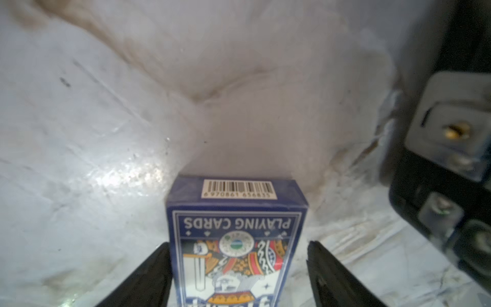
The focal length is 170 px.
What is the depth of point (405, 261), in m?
0.129
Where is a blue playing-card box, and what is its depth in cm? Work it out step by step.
Position in the image: (236, 221)
Edge pixels: (170, 241), (297, 241)
Size in the image = 297 - 170 = 127 px
Actual size ≈ 5.4 cm
Depth = focal length * actual size / size in the image = 170 * 5.4 / 127 = 7.2 cm
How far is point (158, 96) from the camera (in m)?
0.067
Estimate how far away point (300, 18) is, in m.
0.060
